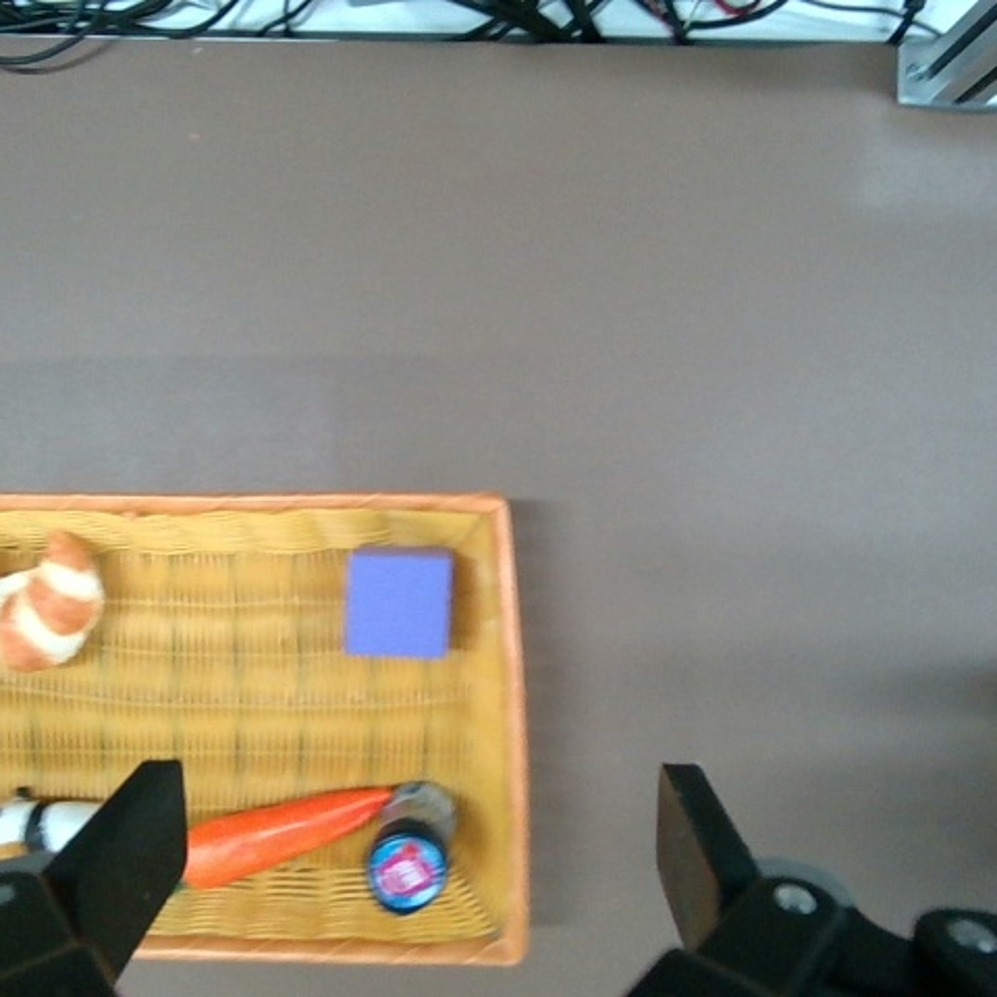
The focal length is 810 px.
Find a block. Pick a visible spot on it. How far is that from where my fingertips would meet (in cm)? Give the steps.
Where the fingertips would meet: pixel (421, 811), depth ≈ 16.4 cm
Block: pixel (397, 586), depth ≈ 47.4 cm
Ahead = object depth − fingertip depth = 47.4 − 16.4 = 31.0 cm
Right of the fingertips ≈ -3.3 cm
Down from the fingertips ≈ -1.6 cm
Total distance = √(ahead² + right² + down²) = √(31.0² + (-3.3)² + (-1.6)²) = 31.2 cm
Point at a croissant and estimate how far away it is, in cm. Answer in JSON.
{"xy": [30, 622], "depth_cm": 49.6}
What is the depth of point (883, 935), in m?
0.105
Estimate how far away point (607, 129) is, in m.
0.541
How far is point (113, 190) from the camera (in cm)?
54.5
